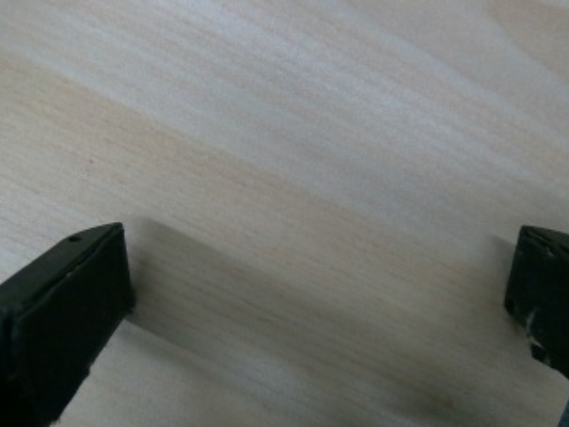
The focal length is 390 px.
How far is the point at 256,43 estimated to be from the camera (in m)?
0.098

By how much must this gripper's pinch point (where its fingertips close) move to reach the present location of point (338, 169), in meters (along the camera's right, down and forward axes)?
(0.005, -0.017, -0.015)

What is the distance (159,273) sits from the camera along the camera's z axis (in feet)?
0.316

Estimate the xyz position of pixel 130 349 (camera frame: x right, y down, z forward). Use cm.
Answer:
(-3.8, 3.4, 9.6)

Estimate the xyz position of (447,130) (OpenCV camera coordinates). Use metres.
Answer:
(0.041, -0.021, 0.098)

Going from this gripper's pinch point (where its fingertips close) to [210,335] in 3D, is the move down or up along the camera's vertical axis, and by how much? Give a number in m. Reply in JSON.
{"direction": "down", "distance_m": 0.024}

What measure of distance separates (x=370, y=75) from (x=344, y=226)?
3.9 cm

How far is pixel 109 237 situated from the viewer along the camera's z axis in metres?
0.075

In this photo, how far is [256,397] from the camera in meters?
0.095

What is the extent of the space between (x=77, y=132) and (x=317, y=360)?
8.3cm

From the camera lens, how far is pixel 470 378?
95 millimetres

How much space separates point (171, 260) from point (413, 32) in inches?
3.32

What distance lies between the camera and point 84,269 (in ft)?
0.220

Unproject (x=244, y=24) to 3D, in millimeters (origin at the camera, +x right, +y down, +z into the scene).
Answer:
(-10, -49, 99)

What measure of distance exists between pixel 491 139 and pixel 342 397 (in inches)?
2.94

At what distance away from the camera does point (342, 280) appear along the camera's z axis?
0.096 m

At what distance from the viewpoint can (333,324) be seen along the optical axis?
9.6 centimetres

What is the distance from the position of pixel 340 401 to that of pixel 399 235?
43 mm

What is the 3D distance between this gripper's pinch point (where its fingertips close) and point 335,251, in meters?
0.017

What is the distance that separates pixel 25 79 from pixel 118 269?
0.196ft

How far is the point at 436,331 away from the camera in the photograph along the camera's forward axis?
0.314 feet

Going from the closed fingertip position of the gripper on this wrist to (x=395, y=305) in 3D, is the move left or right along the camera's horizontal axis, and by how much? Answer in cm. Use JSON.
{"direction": "right", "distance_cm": 1.9}
